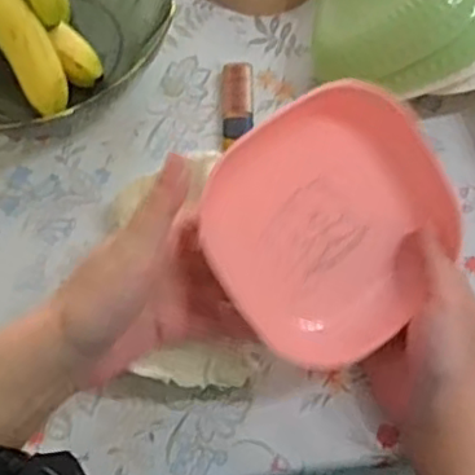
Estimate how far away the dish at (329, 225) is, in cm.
42.4
